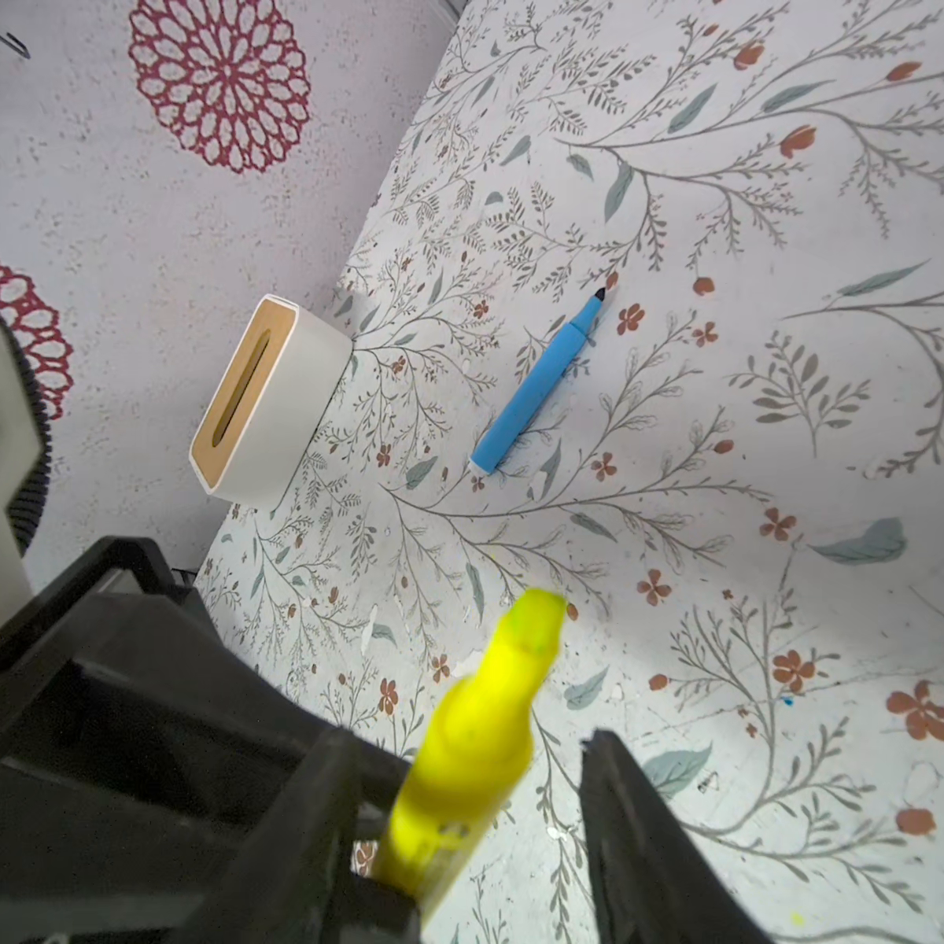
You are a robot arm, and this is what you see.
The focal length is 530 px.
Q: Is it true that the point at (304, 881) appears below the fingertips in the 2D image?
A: yes
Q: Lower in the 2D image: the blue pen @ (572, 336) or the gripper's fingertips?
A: the gripper's fingertips
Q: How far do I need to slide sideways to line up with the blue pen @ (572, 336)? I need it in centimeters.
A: right by 6.1cm
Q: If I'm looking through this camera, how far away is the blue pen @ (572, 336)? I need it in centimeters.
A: 29.8cm
